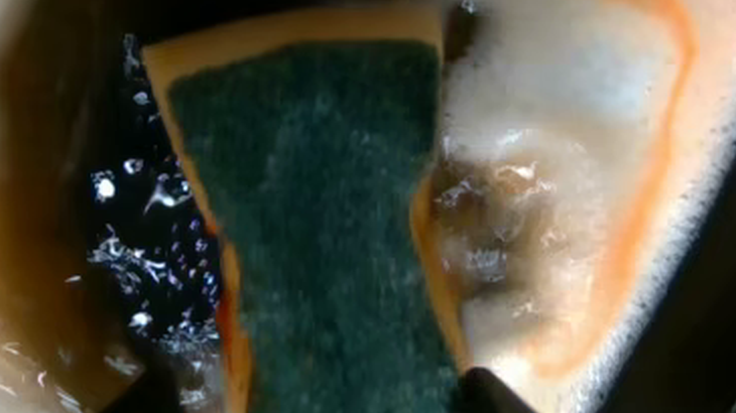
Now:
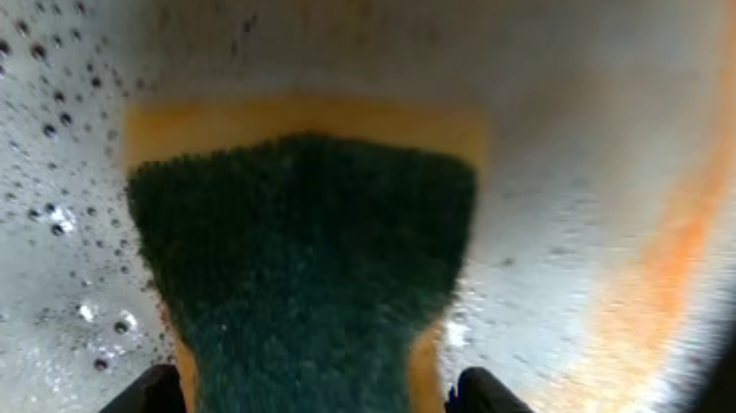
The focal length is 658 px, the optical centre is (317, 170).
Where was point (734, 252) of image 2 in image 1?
[670, 244]
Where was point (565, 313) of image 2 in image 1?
[547, 288]
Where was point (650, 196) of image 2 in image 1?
[613, 201]
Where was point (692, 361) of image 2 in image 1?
[636, 325]
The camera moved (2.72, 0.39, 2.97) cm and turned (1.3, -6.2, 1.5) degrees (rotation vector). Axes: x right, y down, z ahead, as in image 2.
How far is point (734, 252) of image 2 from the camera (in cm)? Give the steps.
In image 1: (670, 244)
Lens distortion: small
With the camera's turn undone = (670, 244) rotated by (-1.3, 6.2, -1.5) degrees = (771, 254)
Parallax in x = 771 - 734 = 37 px
Pixels from centre = 771 - 317 = 454 px
Depth = (focal length × move right - pixels from centre × move ahead) / parallax = (658 × 2.72 - 454 × 2.97) / 37 = (1789.76 - 1348.38) / 37 = 441.38 / 37 = 11.9 cm
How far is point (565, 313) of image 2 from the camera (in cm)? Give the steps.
In image 1: (547, 288)
Lens distortion: small
With the camera's turn undone = (547, 288) rotated by (-1.3, 6.2, -1.5) degrees = (635, 302)
Parallax in x = 635 - 565 = 70 px
Pixels from centre = 635 - 317 = 318 px
Depth = (focal length × move right - pixels from centre × move ahead) / parallax = (658 × 2.72 - 318 × 2.97) / 70 = (1789.76 - 944.46) / 70 = 845.3 / 70 = 12.1 cm
